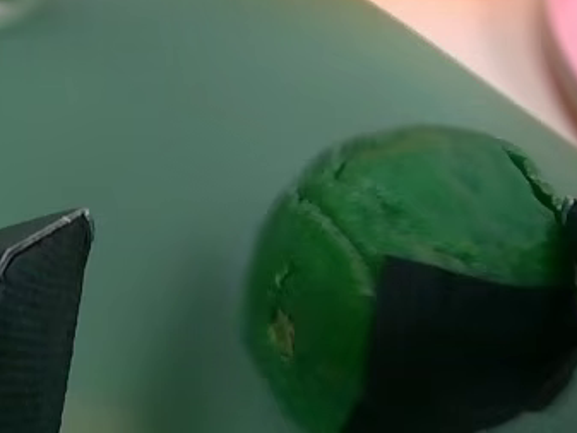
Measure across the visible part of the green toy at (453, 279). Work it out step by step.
Actual span ≈ 5.0 cm
Opposite edges: (247, 320), (570, 257)
Apparent span = sqrt((570 - 247)^2 + (320 - 257)^2) = 329 px
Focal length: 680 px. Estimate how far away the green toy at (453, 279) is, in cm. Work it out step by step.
Depth = focal length * actual span / apparent span = 680 * 5.0 / 329 = 10.3 cm
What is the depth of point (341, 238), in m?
0.097
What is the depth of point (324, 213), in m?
0.101
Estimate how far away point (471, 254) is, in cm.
9.5
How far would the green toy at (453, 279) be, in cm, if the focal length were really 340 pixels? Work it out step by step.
Depth = focal length * actual span / apparent span = 340 * 5.0 / 329 = 5.2 cm
